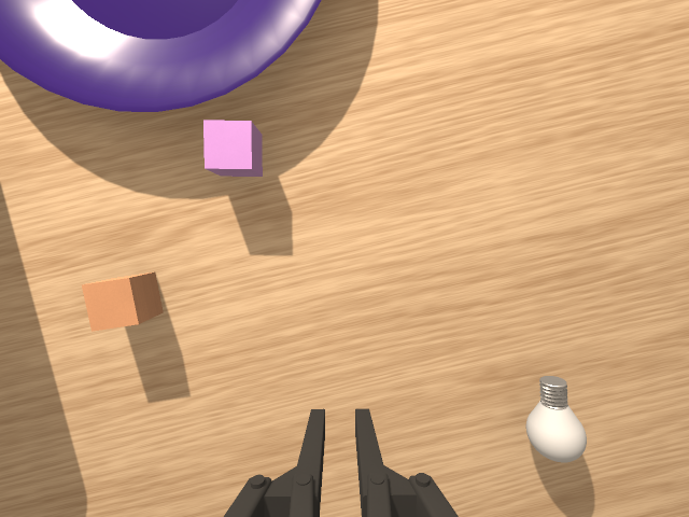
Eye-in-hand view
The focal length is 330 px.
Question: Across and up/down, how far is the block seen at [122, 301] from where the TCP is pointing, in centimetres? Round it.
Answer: left by 11 / up by 5

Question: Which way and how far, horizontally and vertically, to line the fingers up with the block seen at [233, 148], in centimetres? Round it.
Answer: left by 5 / up by 13

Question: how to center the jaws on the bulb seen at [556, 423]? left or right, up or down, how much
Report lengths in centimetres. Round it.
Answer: right by 12 / down by 2

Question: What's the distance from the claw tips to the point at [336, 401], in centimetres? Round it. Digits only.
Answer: 5

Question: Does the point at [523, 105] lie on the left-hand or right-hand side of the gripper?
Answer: right

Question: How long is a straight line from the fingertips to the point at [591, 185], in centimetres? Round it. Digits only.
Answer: 20

